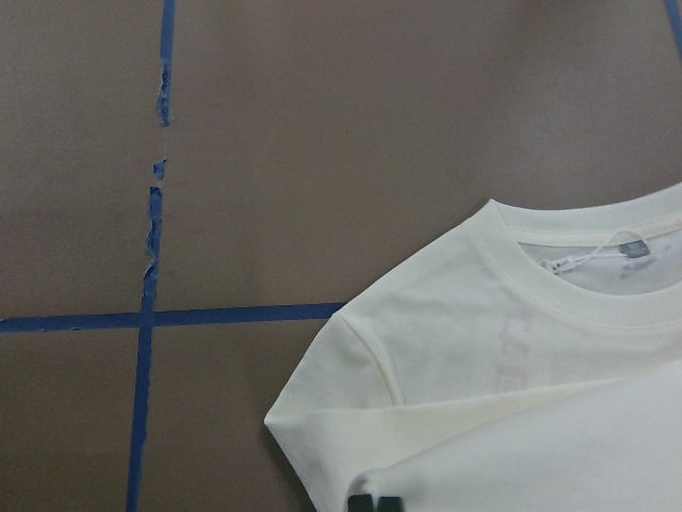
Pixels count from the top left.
**Estimate depth: point column 489, row 113.
A) 131 mm
B) 596 mm
C) 360 mm
D) 217 mm**
C)

**Is it point column 274, row 398 or point column 23, row 193 that's closer to the camera?
A) point column 274, row 398
B) point column 23, row 193**
A)

**which of point column 467, row 468 and point column 615, row 104 does the camera see from farther away
A) point column 467, row 468
B) point column 615, row 104**
B)

**In terms of distance to the camera, which is greater: point column 174, row 469 or point column 544, row 21?
A) point column 174, row 469
B) point column 544, row 21**
B)

